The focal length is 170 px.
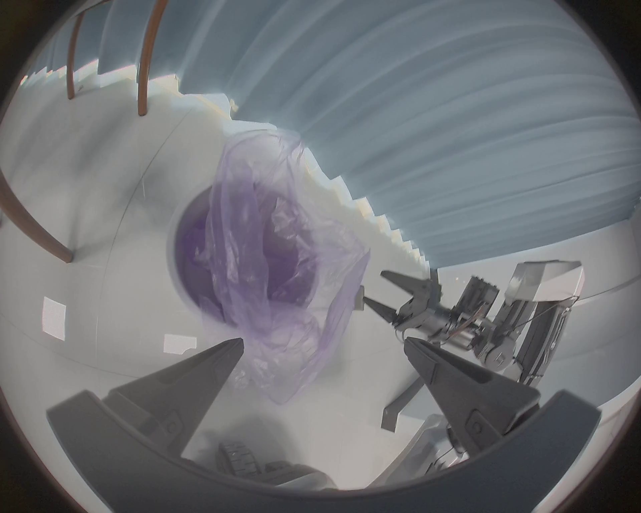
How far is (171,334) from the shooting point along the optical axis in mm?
285

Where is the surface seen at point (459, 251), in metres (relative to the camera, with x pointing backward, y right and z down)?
(-1.210, 1.172, -0.048)

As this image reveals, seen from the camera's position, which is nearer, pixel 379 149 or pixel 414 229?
pixel 379 149

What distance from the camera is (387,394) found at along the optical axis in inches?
32.03

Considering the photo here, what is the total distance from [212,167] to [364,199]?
2.370 ft

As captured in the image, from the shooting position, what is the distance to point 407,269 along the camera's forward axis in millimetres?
1234

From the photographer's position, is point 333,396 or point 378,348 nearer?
point 333,396

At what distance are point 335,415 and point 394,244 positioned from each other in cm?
103.4

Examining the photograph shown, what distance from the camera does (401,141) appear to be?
49.4 centimetres

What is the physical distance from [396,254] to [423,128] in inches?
32.66

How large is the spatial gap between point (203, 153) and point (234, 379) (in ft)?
2.060

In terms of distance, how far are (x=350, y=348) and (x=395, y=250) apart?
0.734m

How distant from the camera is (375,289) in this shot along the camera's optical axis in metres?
0.863

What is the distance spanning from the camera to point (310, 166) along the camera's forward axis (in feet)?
2.248

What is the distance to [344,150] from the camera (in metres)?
0.579

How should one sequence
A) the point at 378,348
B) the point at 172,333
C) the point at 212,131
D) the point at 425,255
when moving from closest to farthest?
the point at 172,333
the point at 212,131
the point at 378,348
the point at 425,255

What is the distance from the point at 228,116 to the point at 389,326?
48.54 inches

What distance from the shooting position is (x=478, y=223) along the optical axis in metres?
0.803

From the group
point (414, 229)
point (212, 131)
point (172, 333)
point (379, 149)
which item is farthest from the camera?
point (414, 229)

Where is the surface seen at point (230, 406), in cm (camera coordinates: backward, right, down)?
(-32.0, -22.9, 38.0)

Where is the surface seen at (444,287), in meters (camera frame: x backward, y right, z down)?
(-1.598, 1.337, 0.319)

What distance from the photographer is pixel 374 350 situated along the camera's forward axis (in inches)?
30.61

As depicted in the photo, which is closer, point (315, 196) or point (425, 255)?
point (315, 196)
